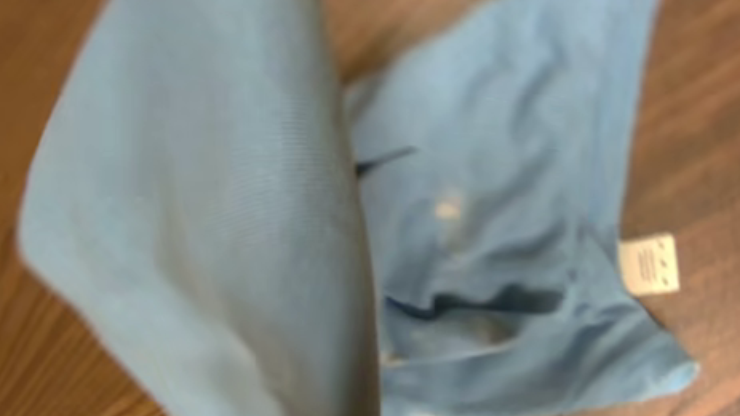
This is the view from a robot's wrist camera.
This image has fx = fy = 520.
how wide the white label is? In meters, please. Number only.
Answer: 0.024
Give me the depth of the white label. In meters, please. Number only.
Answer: 0.231
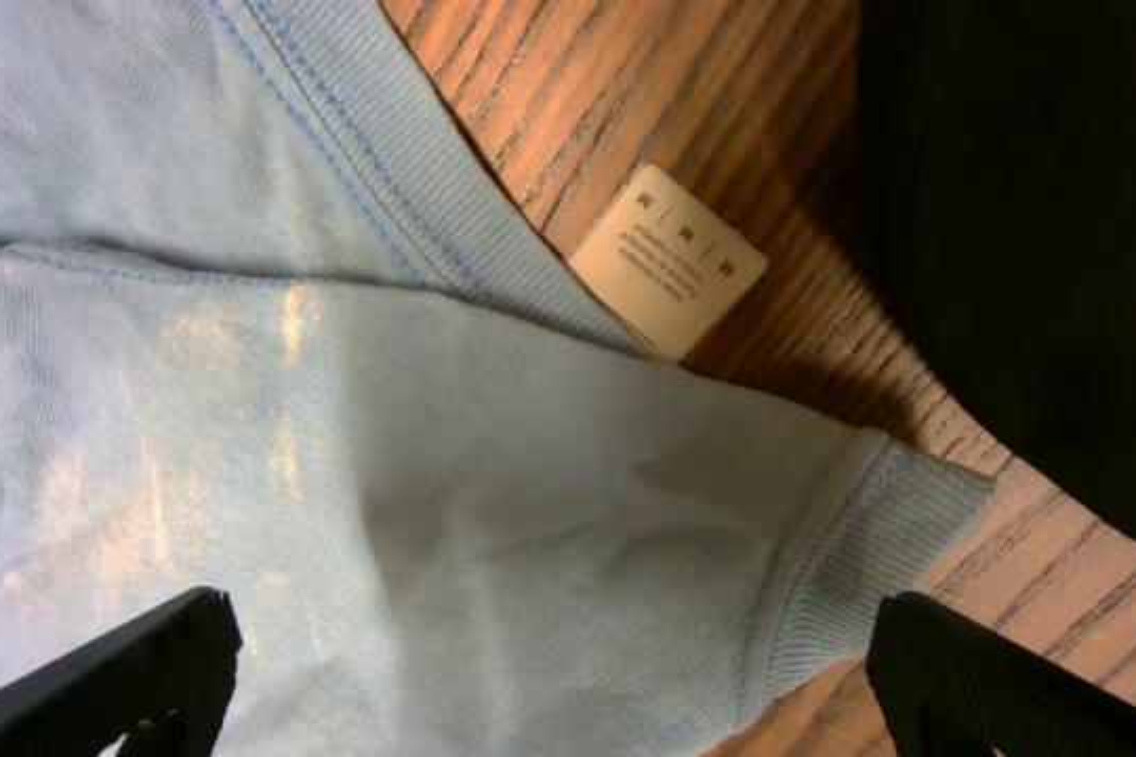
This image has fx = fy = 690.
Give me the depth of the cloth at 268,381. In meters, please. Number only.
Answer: 0.133
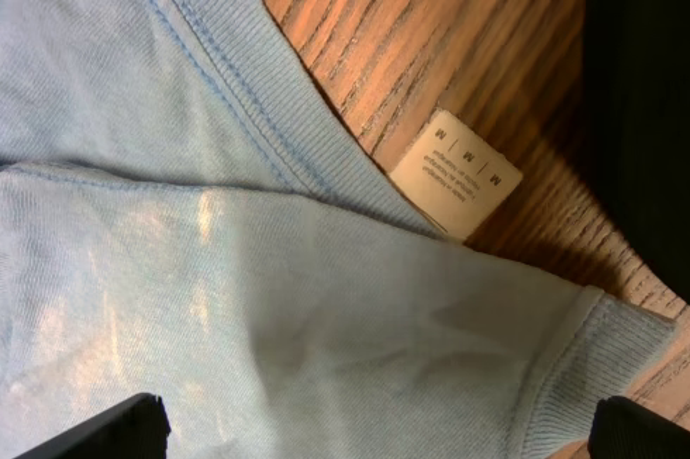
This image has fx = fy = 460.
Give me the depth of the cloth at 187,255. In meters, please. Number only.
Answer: 0.133
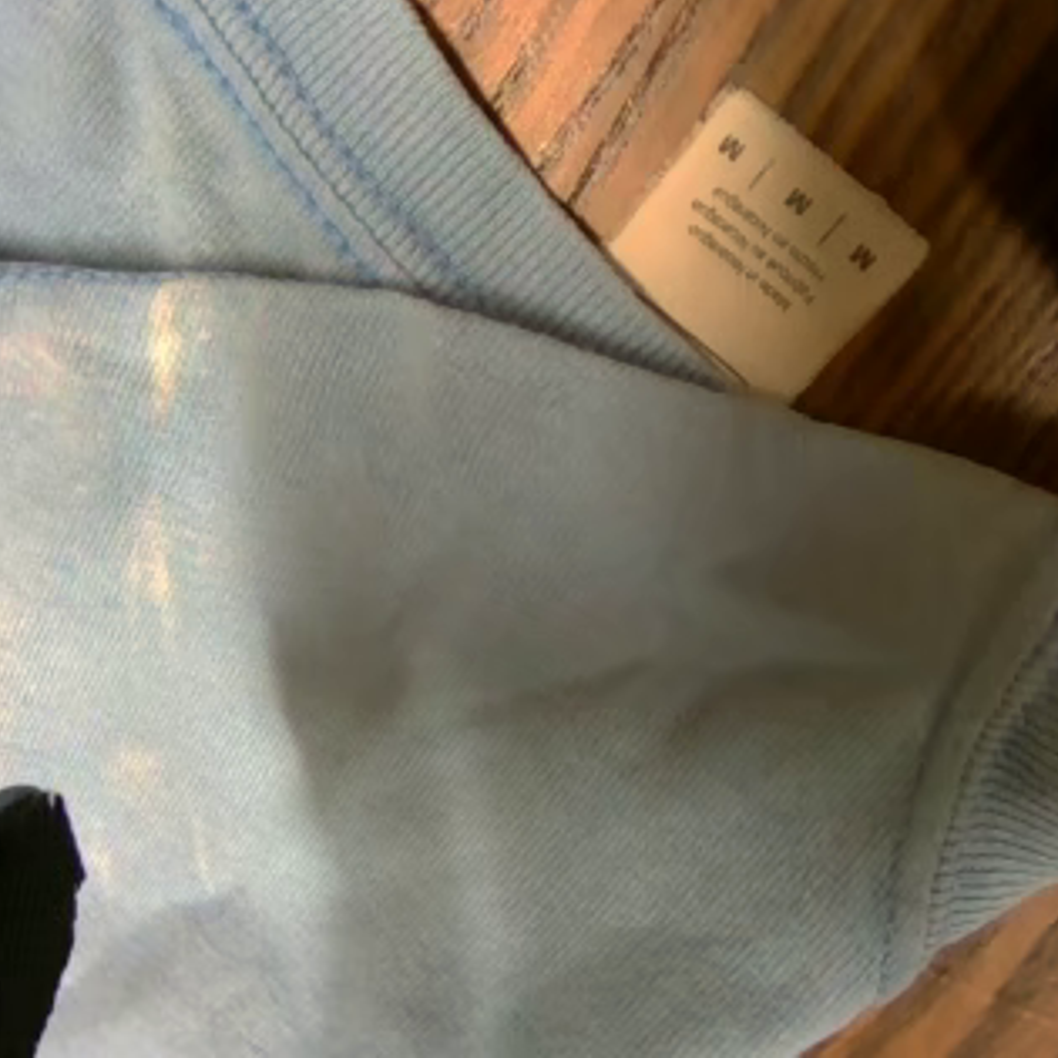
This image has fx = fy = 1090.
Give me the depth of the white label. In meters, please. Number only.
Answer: 0.113
